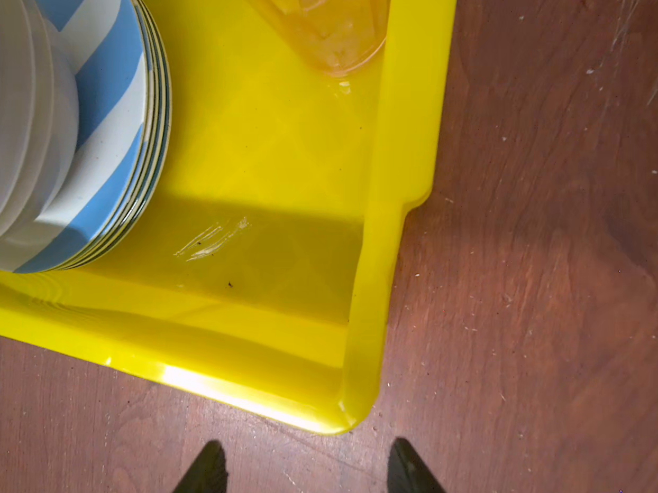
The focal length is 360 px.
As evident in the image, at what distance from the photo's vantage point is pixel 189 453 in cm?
24.7

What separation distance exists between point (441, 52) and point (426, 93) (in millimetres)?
12

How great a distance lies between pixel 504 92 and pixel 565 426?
0.169 metres

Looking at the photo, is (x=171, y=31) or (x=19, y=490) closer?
(x=171, y=31)

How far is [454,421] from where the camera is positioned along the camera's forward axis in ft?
0.675

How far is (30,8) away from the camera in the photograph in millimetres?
165

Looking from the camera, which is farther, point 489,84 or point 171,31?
point 171,31

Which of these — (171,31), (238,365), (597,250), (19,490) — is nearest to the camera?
(238,365)

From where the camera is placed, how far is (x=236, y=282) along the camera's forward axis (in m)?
0.231

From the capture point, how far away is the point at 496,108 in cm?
20.1

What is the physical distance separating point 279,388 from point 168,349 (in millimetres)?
50

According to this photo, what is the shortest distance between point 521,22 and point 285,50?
131mm

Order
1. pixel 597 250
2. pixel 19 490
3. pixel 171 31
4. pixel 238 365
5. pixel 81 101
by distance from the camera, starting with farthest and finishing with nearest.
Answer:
pixel 19 490
pixel 171 31
pixel 81 101
pixel 597 250
pixel 238 365

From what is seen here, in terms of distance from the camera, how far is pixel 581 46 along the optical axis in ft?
0.628

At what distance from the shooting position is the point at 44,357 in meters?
0.280

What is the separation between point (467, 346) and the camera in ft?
0.669

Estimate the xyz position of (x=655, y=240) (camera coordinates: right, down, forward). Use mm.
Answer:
(158, -2, 184)

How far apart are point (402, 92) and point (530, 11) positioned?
0.441 feet

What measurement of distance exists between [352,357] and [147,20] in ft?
0.714

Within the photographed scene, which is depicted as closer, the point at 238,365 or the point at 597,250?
the point at 238,365

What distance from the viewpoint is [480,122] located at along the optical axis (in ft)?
0.664

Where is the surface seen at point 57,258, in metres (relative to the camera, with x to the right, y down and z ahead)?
(-0.171, 0.007, 0.214)

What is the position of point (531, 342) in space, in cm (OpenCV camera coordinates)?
(10.8, 4.8, 19.7)
